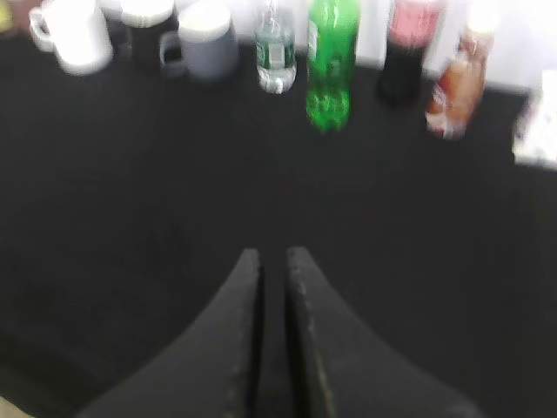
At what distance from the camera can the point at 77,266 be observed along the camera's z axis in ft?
1.438

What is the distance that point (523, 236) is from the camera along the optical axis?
0.432 m

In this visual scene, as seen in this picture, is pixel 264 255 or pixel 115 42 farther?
pixel 115 42

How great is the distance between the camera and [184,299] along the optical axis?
0.407 metres

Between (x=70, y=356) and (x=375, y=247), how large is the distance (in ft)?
0.987

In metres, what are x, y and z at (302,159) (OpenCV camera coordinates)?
(0.026, -0.040, 0.511)

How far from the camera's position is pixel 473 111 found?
21.79 inches

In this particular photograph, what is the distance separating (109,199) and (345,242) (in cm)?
27.1

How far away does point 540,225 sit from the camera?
0.440 meters

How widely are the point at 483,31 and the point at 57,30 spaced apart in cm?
56.6

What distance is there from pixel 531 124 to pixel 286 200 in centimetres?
28.7

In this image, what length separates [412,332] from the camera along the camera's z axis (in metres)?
0.375

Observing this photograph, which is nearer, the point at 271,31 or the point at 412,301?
the point at 412,301

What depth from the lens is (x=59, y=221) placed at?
47.5 cm

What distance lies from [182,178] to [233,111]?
0.417 ft

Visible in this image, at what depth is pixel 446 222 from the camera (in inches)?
17.57

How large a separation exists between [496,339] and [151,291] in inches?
12.39

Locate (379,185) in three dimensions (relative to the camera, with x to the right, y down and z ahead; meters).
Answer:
(0.112, -0.008, 0.481)

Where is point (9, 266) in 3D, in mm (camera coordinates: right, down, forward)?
(-280, 76, 444)

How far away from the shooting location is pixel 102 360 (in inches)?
14.95
